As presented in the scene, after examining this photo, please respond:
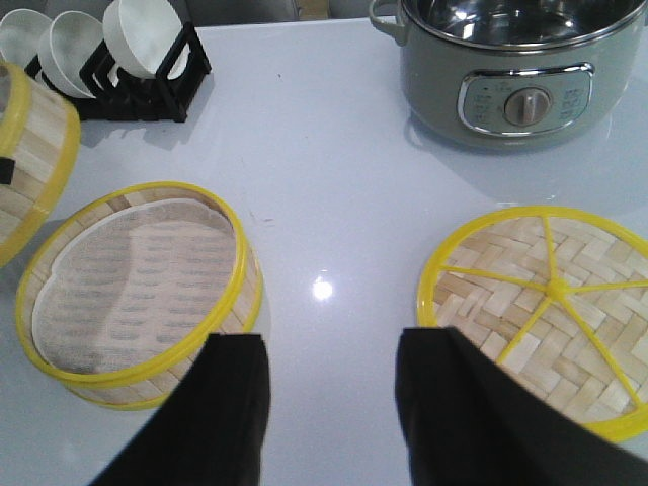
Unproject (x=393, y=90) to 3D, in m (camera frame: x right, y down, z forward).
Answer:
(0.096, -0.185, 0.658)

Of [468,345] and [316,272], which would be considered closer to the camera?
[468,345]

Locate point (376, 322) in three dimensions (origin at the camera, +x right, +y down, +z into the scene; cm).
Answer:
(5.2, 8.5, 46.6)

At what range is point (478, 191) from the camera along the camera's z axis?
1.764ft

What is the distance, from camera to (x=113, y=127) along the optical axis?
711mm

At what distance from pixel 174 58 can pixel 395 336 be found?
45.9 cm

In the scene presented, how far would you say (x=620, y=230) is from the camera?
1.501 feet

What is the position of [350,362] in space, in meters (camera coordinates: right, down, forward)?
(0.027, 0.118, 0.446)

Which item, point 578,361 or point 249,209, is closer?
point 578,361

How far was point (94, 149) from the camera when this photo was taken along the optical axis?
68.8 cm

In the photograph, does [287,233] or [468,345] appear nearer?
[468,345]

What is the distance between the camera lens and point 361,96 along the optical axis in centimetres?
66.2

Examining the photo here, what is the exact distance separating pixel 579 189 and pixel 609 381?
21.6 cm

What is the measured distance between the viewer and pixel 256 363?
0.093 meters

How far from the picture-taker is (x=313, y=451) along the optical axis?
0.407 metres

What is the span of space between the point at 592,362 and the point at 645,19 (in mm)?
325

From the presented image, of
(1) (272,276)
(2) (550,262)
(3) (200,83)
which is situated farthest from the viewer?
(3) (200,83)

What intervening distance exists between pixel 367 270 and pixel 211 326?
166 mm

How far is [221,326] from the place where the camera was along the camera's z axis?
43.1 centimetres

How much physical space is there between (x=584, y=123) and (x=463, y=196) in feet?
0.457

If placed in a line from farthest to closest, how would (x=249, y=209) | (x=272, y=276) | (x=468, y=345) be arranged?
1. (x=249, y=209)
2. (x=272, y=276)
3. (x=468, y=345)

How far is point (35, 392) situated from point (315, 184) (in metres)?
0.353

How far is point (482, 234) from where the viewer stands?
1.566 feet
